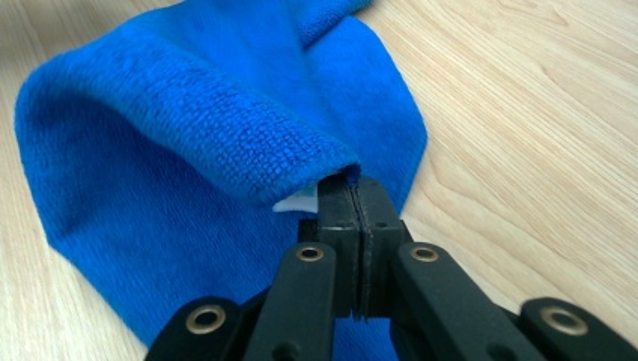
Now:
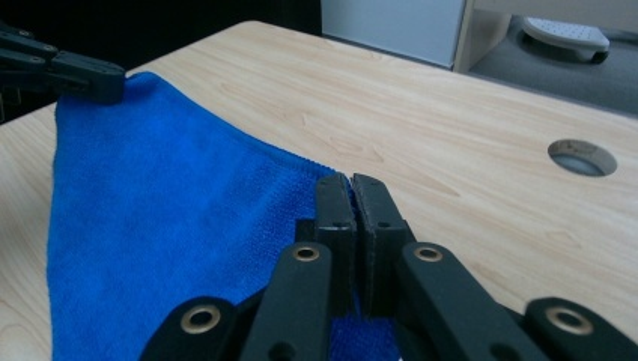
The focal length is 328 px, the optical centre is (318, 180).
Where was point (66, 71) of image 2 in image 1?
moved
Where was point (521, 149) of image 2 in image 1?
out of view
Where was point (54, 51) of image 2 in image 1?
moved
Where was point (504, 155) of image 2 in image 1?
out of view
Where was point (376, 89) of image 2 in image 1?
out of view
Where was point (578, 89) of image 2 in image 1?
out of view
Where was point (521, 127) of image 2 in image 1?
out of view
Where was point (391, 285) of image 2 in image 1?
on the gripper
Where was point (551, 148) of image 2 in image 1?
out of view
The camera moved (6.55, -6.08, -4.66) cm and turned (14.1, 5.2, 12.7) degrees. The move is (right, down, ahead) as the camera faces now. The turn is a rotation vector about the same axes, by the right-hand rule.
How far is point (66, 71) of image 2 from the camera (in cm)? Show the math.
In image 1: it moved, so can't triangulate
Depth ≈ 21.6 cm
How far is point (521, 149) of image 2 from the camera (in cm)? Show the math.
In image 1: out of view, so can't triangulate
Depth ≈ 29.5 cm
